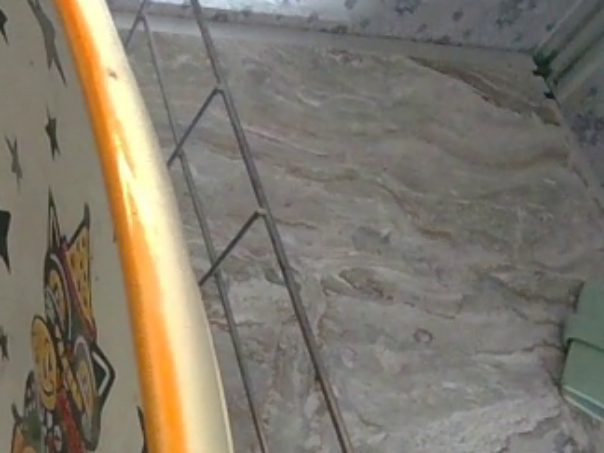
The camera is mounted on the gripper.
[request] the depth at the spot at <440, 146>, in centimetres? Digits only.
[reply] 61.4
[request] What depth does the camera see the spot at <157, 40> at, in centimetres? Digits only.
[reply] 55.0
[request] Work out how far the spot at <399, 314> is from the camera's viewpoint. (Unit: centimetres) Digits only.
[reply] 49.9
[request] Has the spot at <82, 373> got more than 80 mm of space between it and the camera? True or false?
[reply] true
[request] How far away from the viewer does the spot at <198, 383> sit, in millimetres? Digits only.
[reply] 59
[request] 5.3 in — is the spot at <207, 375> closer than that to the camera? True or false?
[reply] true
